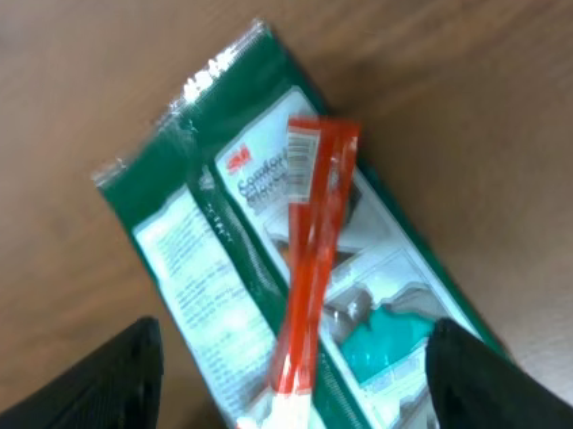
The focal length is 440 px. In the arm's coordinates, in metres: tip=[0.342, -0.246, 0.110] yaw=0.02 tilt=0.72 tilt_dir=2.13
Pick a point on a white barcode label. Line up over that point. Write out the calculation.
White barcode label: at (302, 149)
Going straight down, the gripper lands at: (388, 298)
Gap right in the image: about -0.040 m
Gap up in the image: about 0.069 m
Image right, in the arm's axes = (cos(yaw), sin(yaw)) = (cos(0.02), sin(0.02)) = (1.000, 0.020)
Image up, in the arm's axes = (-sin(yaw), cos(yaw)) = (-0.020, 1.000)
Move = gap right * image right + gap up * image up = -0.040 * (1.000, 0.020) + 0.069 * (-0.020, 1.000) = (-0.041, 0.068) m
Goal = tip + move = (0.342, -0.246) + (-0.041, 0.068) = (0.301, -0.178) m
Distance to move = sqrt((-0.041)^2 + 0.068^2) = 0.079 m
Lined up before moving (within 0.02 m)? 0.079 >= 0.02, so no
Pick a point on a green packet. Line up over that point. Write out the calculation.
Green packet: at (194, 191)
Going straight down, the gripper lands at: (388, 298)
Gap right in the image: about -0.106 m
Gap up in the image: about 0.052 m
Image right, in the arm's axes = (cos(yaw), sin(yaw)) = (cos(0.02), sin(0.02)) = (1.000, 0.020)
Image up, in the arm's axes = (-sin(yaw), cos(yaw)) = (-0.020, 1.000)
Move = gap right * image right + gap up * image up = -0.106 * (1.000, 0.020) + 0.052 * (-0.020, 1.000) = (-0.107, 0.050) m
Goal = tip + move = (0.342, -0.246) + (-0.107, 0.050) = (0.235, -0.196) m
Distance to move = sqrt((-0.107)^2 + 0.050^2) = 0.118 m
Lined up before moving (within 0.02 m)? 0.118 >= 0.02, so no
